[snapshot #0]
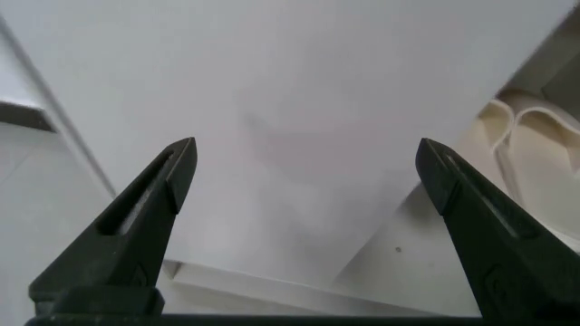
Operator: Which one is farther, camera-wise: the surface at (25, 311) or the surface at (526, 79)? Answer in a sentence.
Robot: Between the surface at (25, 311) and the surface at (526, 79), the greater distance from the camera belongs to the surface at (25, 311).
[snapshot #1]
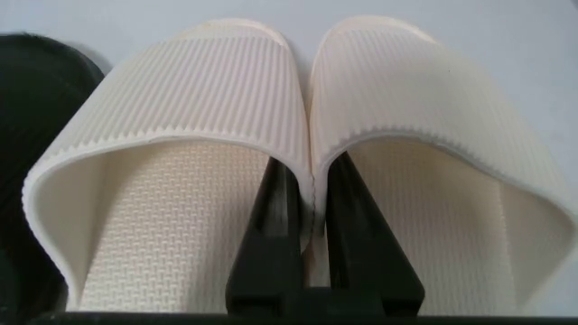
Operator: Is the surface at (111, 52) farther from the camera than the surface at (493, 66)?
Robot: no
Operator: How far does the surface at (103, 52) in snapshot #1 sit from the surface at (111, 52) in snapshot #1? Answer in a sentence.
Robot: The direct distance between the surface at (111, 52) in snapshot #1 and the surface at (103, 52) in snapshot #1 works out to 0.4 centimeters.
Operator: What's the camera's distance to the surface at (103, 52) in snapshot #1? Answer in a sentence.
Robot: The scene depth at the surface at (103, 52) in snapshot #1 is 16.7 centimeters.
